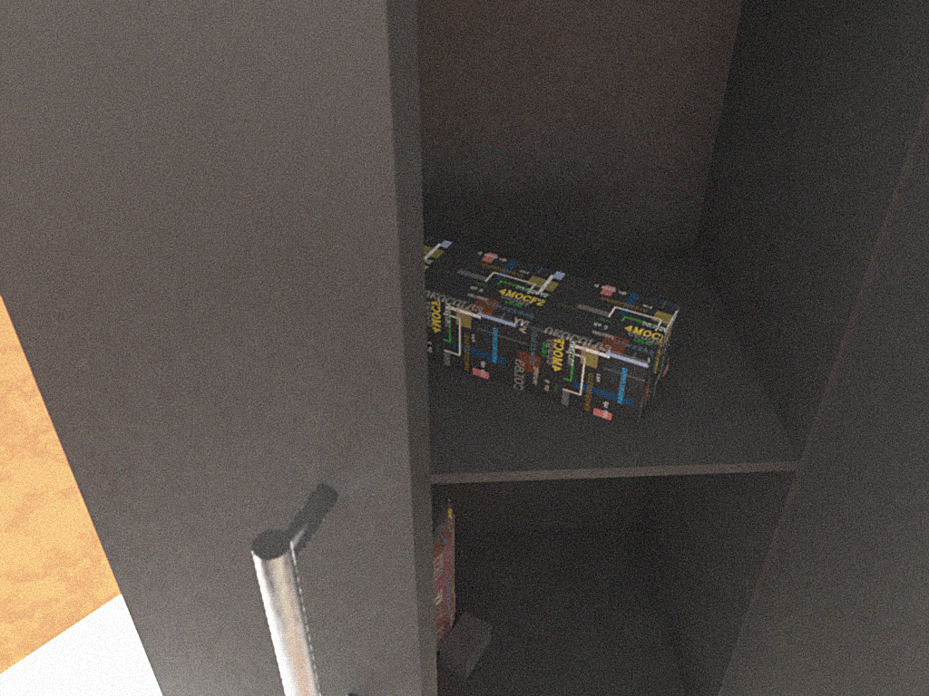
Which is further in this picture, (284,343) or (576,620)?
(576,620)

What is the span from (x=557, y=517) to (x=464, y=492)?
74mm

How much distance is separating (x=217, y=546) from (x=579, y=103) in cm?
27.1

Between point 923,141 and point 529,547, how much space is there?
420 mm

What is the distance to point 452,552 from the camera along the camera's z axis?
20.32 inches

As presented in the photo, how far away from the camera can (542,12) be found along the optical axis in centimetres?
40.3

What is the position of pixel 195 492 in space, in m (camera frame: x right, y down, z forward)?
(-0.092, 0.050, 0.296)

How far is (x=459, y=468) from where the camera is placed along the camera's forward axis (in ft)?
1.16

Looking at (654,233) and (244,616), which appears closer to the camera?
(244,616)

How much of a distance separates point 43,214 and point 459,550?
436 millimetres

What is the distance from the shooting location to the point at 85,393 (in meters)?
0.28

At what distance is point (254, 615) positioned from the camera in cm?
33.3

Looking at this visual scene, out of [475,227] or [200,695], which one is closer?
[200,695]

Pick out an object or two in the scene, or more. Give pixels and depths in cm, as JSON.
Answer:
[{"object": "box", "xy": [546, 331], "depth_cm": 36.5}]

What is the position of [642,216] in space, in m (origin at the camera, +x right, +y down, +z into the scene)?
(0.098, -0.073, 0.474)

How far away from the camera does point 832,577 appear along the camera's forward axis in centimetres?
34.8

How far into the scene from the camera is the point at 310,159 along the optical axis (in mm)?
194

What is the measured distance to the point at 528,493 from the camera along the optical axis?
0.61 metres
